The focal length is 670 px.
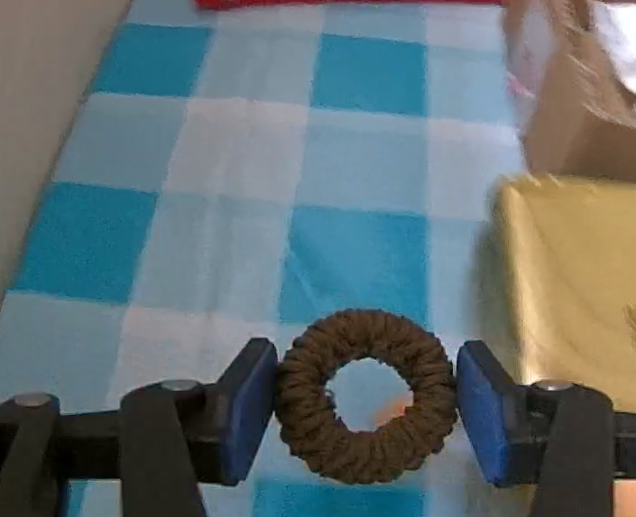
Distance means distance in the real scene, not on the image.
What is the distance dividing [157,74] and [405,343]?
0.224m

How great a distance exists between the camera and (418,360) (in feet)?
0.477

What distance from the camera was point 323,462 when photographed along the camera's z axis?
0.458 feet

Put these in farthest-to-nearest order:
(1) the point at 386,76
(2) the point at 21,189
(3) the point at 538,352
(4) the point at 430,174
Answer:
(1) the point at 386,76 > (4) the point at 430,174 > (2) the point at 21,189 > (3) the point at 538,352

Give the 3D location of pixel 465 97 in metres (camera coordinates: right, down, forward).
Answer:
(0.071, -0.077, 0.312)

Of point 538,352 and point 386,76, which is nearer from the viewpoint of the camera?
point 538,352

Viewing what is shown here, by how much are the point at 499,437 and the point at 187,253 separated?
178mm

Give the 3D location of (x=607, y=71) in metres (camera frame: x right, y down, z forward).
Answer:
(0.143, -0.091, 0.303)

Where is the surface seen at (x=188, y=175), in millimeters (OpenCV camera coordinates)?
(-55, -35, 281)

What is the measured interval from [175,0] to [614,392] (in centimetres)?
30.6

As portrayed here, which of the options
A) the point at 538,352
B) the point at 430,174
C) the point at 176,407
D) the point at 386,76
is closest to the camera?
the point at 176,407

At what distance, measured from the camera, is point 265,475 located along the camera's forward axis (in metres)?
0.211

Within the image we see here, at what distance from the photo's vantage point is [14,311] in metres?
0.243

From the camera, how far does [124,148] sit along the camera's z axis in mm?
289

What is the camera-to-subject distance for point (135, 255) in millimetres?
258

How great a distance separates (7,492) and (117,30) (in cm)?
31.4

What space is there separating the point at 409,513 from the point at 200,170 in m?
0.163

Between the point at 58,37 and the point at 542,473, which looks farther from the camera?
the point at 58,37

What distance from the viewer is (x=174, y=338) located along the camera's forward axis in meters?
0.238

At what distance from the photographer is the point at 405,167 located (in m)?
0.286

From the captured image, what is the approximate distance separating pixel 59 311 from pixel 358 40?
20.1 cm

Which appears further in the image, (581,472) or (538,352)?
(538,352)

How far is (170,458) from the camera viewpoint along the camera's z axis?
0.083 m
